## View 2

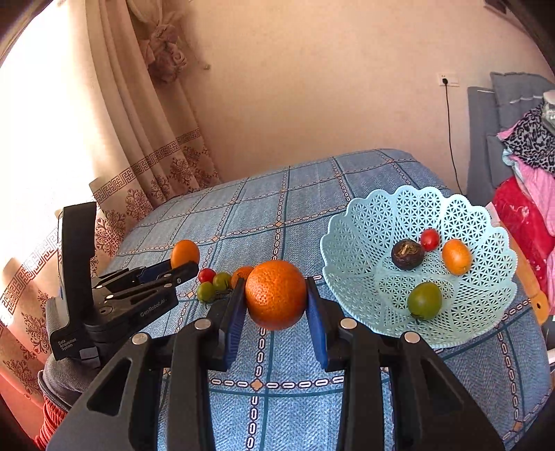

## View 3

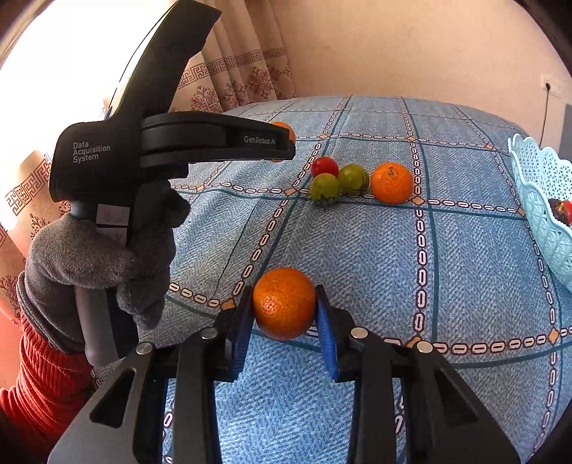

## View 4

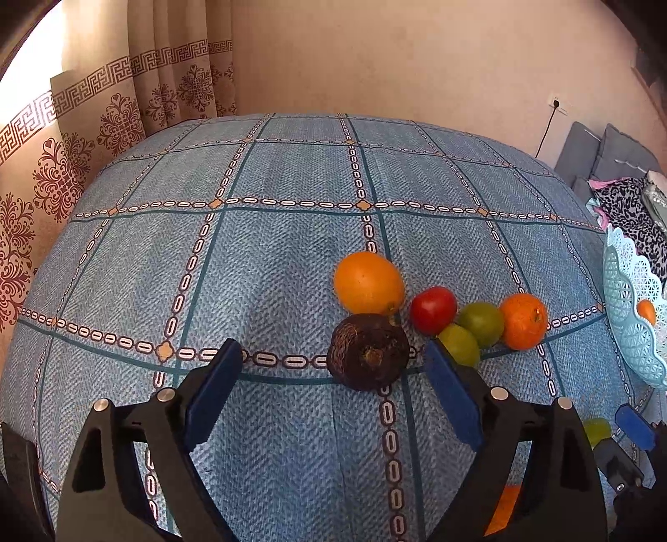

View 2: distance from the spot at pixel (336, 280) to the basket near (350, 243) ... 70 millimeters
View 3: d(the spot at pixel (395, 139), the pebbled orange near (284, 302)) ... 265 millimeters
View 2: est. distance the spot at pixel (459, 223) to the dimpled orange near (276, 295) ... 254 millimeters
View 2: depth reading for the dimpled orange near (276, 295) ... 99 millimeters
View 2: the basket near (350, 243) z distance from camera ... 238 millimeters
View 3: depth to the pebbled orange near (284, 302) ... 100 millimeters
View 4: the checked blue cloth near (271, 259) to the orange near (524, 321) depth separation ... 46 millimeters
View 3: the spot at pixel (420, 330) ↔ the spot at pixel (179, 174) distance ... 154 millimeters
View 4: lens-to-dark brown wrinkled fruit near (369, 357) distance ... 112 millimeters
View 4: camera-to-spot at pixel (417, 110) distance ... 893 millimeters
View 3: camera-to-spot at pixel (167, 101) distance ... 73 millimeters
